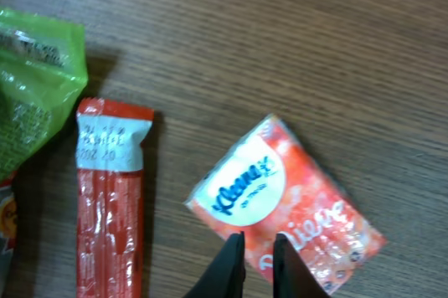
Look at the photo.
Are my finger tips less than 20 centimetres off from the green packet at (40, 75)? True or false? True
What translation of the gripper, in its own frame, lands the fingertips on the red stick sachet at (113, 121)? 6.5 centimetres to the left, then 3.1 centimetres up, then 4.2 centimetres forward
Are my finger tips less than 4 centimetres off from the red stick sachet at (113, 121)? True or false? False
